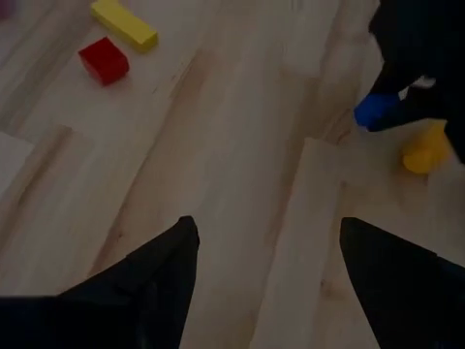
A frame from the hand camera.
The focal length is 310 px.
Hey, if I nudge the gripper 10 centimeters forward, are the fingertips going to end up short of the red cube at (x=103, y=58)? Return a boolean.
True

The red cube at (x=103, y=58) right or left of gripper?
Left.

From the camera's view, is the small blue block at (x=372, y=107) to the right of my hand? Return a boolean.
True

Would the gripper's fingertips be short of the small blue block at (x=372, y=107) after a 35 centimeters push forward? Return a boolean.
False

